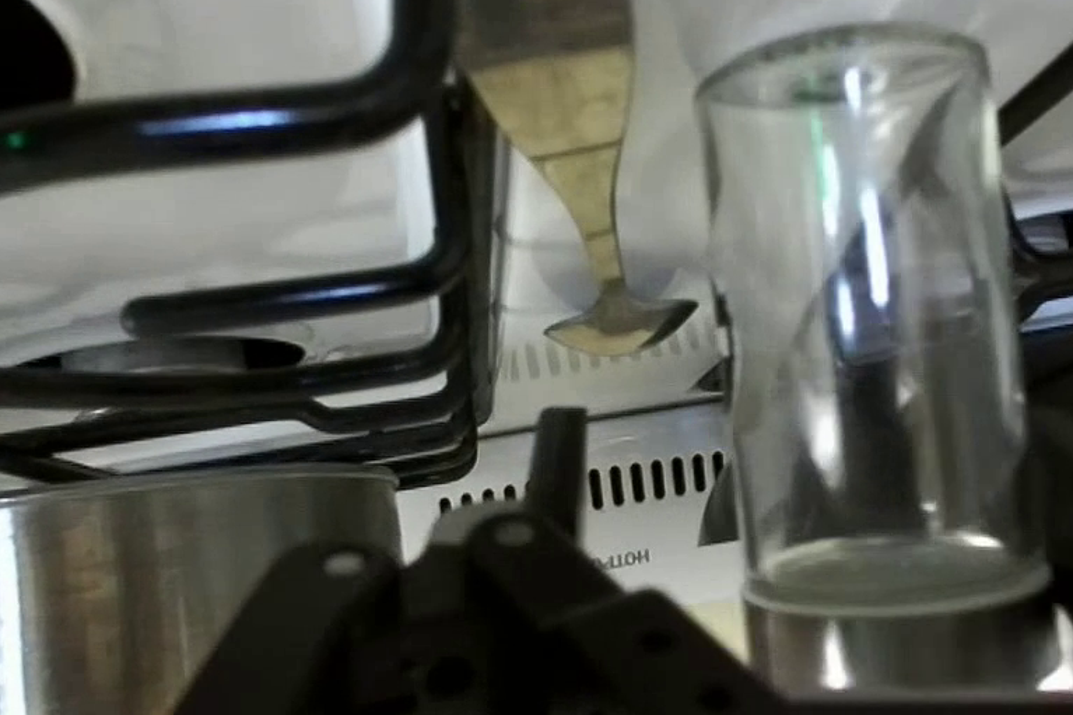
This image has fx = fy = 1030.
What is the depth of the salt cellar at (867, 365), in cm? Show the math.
Actual size ~ 4.4 cm
Edges: (730, 382), (1021, 347)
Apparent size = sqrt((1021 - 730)**2 + (382 - 347)**2) = 293 px
Distance from the camera = focal length * actual size / apparent size = 1030 * 4.4 / 293 = 15.5 cm
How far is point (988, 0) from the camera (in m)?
0.156
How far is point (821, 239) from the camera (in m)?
0.150
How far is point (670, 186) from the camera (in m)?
0.209
